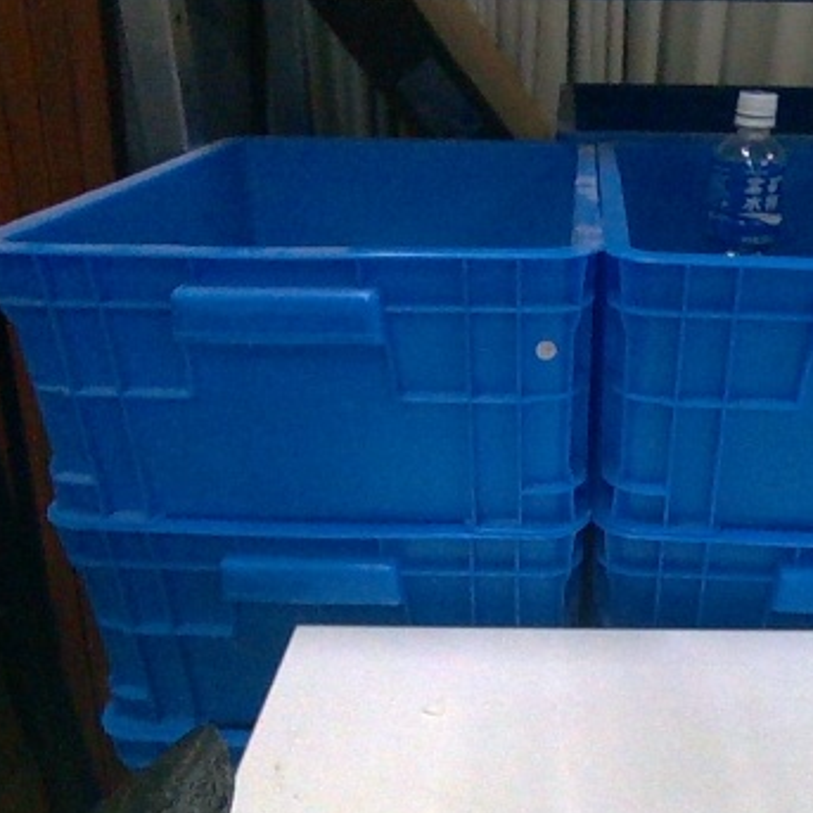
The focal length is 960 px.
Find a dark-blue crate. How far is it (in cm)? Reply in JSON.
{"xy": [318, 333], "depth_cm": 46.5}
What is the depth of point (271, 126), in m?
1.082
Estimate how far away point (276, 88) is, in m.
1.076
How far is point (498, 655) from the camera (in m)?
0.529
